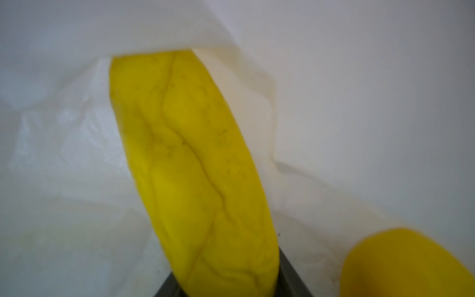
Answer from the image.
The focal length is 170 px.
Distance, please: fingertips to the white plastic bag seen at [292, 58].
[A] 122 millimetres
[B] 268 millimetres
[C] 181 millimetres

[C] 181 millimetres

